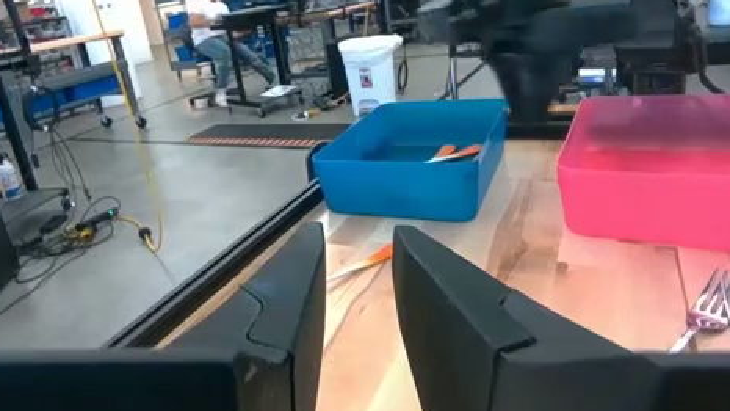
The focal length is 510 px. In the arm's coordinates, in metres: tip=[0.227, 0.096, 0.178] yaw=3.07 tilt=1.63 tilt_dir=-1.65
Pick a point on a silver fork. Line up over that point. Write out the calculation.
Silver fork: pixel (707, 317)
Going straight down, the gripper lands: below the image
Error right in the image ≈ 0.228 m
Error up in the image ≈ 0.194 m
Image right, in the arm's axes = (cos(yaw), sin(yaw)) = (cos(3.07), sin(3.07)) = (-0.997, 0.072)
Image up, in the arm's axes = (-sin(yaw), cos(yaw)) = (-0.072, -0.997)
Move = error right × image right + error up × image up = 0.228 × (-0.997, 0.072) + 0.194 × (-0.072, -0.997) = (-0.241, -0.177) m
New position = tip + move = (0.227, 0.096) + (-0.241, -0.177) = (-0.014, -0.081) m
Distance to move = √((-0.241)² + (-0.177)²) = 0.299 m
Lined up before moving (within 0.02 m)? 0.299 ≥ 0.02, so no
